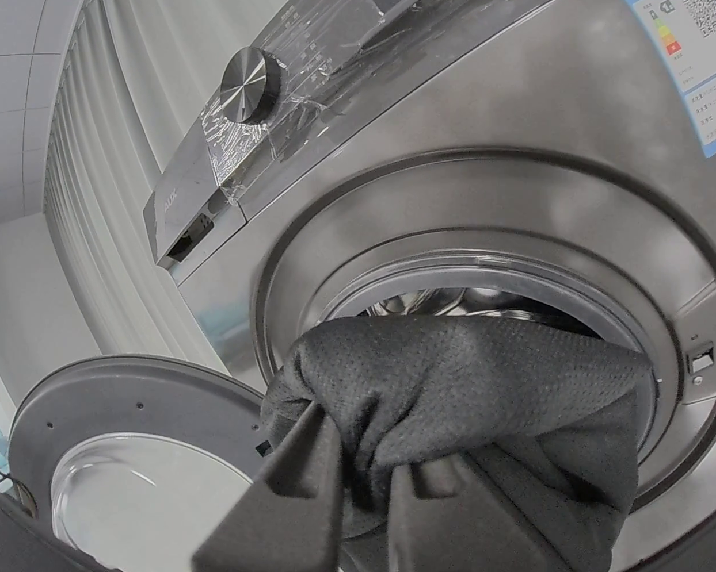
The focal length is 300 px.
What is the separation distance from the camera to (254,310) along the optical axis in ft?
1.00

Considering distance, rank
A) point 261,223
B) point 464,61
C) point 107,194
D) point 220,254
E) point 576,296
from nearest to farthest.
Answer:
point 464,61 < point 576,296 < point 261,223 < point 220,254 < point 107,194

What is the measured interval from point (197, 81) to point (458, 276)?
111.1 cm

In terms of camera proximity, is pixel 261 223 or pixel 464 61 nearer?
pixel 464 61

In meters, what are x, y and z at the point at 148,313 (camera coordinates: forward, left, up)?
(1.637, 1.282, -0.217)

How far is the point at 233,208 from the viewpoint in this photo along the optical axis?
25.0 centimetres

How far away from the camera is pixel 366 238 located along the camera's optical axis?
219mm

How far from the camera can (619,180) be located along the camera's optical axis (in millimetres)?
123

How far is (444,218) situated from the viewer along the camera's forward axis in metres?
0.18

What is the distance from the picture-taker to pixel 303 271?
0.26m

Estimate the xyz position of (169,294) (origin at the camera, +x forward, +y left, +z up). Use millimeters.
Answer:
(1372, 944, -72)

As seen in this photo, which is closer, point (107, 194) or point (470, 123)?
point (470, 123)

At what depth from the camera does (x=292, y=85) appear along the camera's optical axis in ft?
0.55

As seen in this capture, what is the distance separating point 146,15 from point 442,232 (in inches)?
62.25

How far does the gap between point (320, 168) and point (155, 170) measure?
1.27m

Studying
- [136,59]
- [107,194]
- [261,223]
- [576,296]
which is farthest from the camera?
[107,194]

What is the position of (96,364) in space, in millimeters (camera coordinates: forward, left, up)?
(270, 288, -102)

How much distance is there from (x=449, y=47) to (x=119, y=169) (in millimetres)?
1772

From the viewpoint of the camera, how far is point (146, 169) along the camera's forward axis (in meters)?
1.09

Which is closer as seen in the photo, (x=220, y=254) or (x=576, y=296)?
(x=576, y=296)

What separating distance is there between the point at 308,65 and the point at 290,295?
19.9 cm

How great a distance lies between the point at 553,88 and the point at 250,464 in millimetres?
427

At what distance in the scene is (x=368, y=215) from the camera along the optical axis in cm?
20.8
